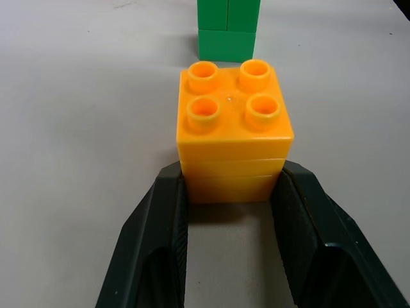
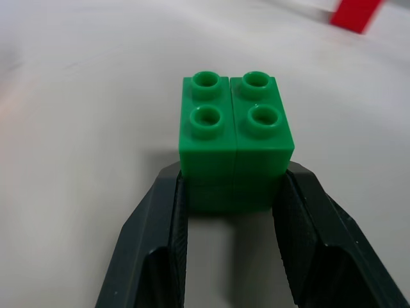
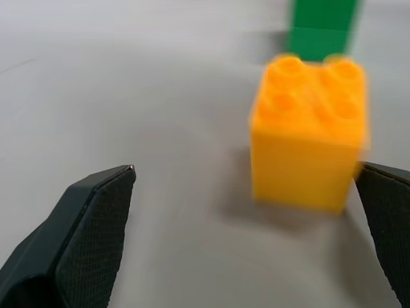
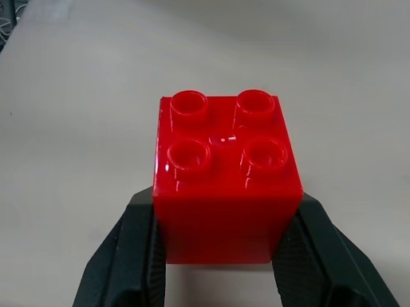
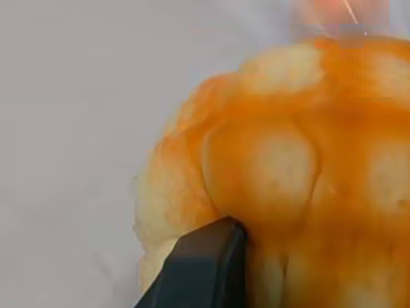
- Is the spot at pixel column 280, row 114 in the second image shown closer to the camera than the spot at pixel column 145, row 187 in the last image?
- Yes.
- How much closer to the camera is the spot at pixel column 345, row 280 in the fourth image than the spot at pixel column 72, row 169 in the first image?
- 5.3cm.
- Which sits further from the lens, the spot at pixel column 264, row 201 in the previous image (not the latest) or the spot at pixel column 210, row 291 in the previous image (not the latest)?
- The spot at pixel column 210, row 291 in the previous image (not the latest).
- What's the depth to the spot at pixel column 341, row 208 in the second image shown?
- 6.6cm.
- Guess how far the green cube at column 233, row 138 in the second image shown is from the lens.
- 7.4cm.
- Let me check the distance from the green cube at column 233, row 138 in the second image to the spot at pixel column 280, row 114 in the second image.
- 1.7cm.
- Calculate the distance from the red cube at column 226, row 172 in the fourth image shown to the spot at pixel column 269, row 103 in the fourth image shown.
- 2.3cm.
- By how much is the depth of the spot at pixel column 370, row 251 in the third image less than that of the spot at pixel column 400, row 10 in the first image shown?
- 9.8cm.
